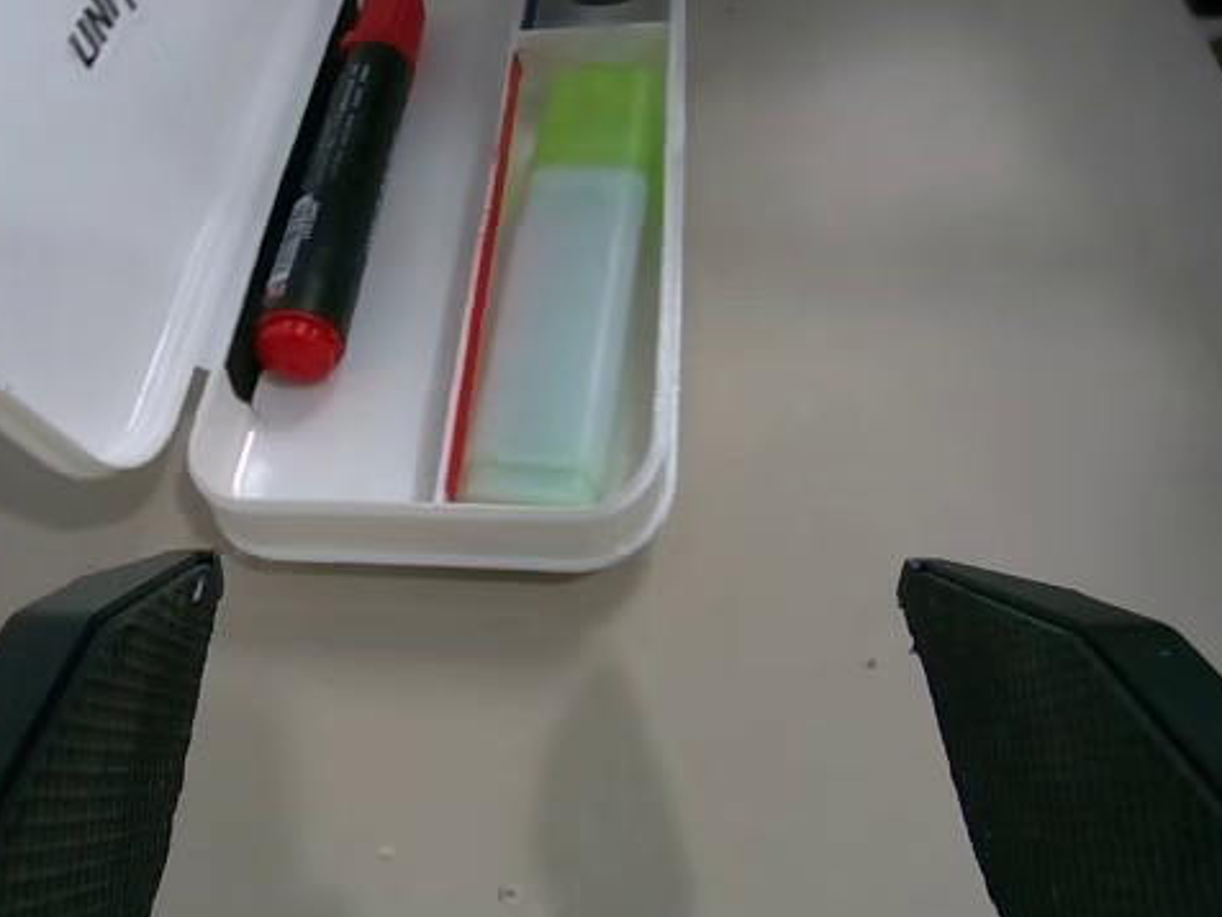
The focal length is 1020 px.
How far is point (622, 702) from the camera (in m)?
0.164
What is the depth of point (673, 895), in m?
0.146
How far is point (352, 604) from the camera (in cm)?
18.1
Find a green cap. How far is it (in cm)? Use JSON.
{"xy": [604, 122], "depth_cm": 22.2}
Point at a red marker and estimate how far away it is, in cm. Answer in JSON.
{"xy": [311, 294], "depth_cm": 20.7}
